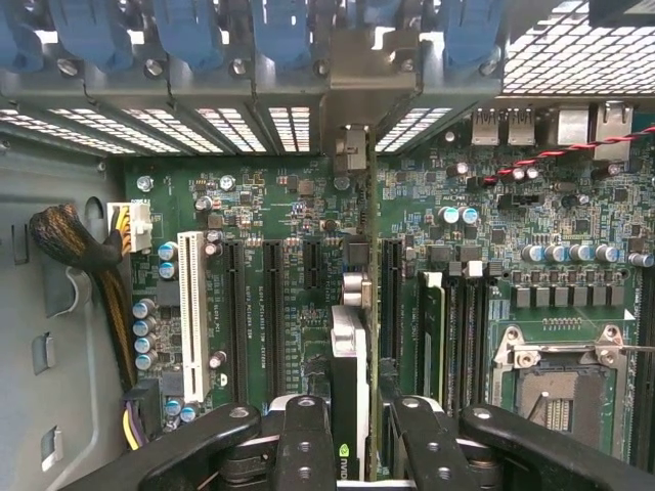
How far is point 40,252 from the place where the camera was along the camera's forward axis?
152 mm

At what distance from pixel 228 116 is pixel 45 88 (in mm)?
46

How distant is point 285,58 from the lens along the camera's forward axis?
0.09 m

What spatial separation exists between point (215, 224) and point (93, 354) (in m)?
0.08

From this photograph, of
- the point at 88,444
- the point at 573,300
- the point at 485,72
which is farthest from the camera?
the point at 573,300

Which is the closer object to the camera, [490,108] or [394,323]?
[490,108]

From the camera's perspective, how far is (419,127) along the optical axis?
140 millimetres

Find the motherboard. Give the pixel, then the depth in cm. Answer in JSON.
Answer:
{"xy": [298, 205], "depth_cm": 21.0}

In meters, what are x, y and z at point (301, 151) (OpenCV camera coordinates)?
(-0.012, -0.047, 0.193)

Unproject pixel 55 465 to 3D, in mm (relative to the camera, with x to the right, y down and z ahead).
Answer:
(-109, 86, 160)

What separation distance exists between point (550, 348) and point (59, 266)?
241mm

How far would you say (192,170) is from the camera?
206 mm

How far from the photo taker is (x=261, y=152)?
0.20 metres

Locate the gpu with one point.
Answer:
(348, 342)

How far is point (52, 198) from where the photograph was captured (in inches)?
6.28

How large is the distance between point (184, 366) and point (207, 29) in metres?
0.17

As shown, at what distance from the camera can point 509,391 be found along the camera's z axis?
22.2cm

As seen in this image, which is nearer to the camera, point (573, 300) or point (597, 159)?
point (597, 159)

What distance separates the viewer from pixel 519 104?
18.4 centimetres
